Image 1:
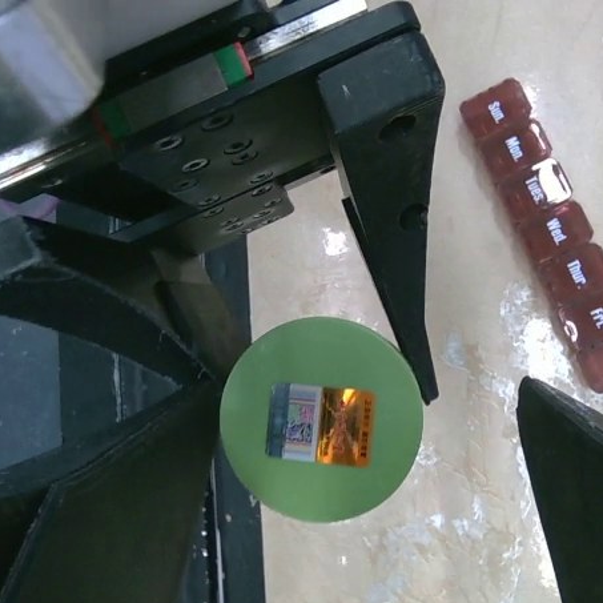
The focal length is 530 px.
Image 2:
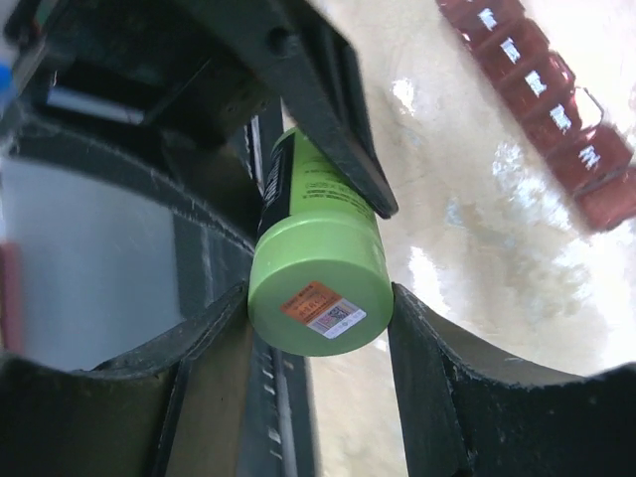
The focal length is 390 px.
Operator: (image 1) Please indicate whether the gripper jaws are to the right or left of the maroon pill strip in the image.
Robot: Left
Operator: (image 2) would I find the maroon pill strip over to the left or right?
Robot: Right
